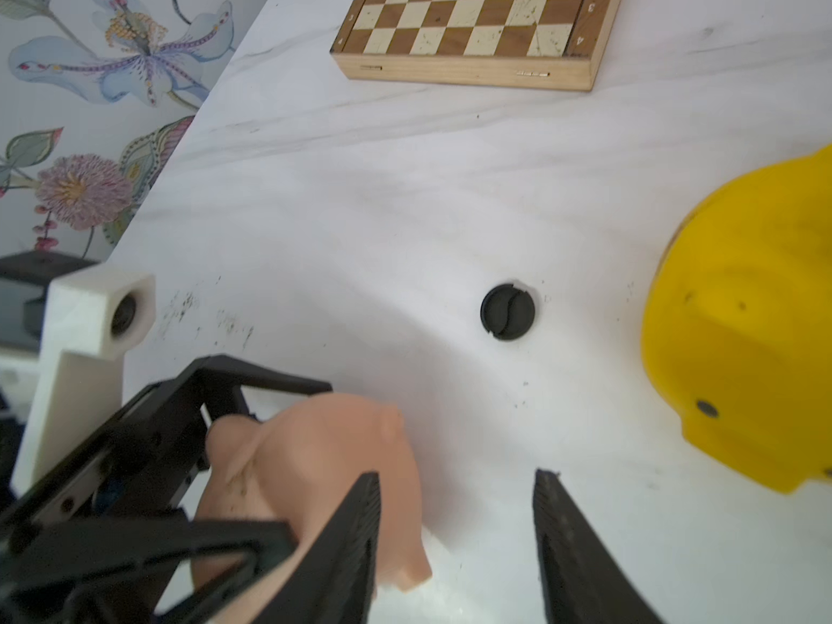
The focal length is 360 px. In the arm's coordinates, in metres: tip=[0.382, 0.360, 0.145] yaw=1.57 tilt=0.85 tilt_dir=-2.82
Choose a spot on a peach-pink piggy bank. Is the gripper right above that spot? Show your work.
Peach-pink piggy bank: pixel (289, 464)
Where the gripper would land: (532, 454)
Error right in the picture ≈ -0.096 m
Error up in the picture ≈ 0.000 m
Picture right, in the arm's axes = (cos(yaw), sin(yaw)) = (cos(1.57), sin(1.57)) = (0.001, 1.000)
Picture up, in the arm's axes = (-sin(yaw), cos(yaw)) = (-1.000, 0.001)
Move = error right × picture right + error up × picture up = -0.096 × (0.001, 1.000) + 0.000 × (-1.000, 0.001) = (0.000, -0.096) m
Goal = tip + move = (0.382, 0.360) + (0.000, -0.096) = (0.382, 0.264) m
Length of the move = √(0.000² + (-0.096)²) = 0.096 m
Lined up (within 0.02 m)? 0.096 ≥ 0.02, so no
